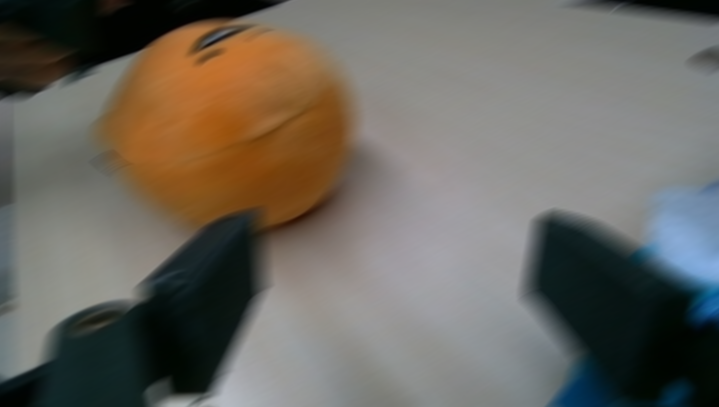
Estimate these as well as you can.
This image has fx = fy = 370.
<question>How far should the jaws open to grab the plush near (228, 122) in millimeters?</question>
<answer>113 mm</answer>
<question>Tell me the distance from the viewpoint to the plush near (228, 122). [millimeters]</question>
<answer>159 mm</answer>
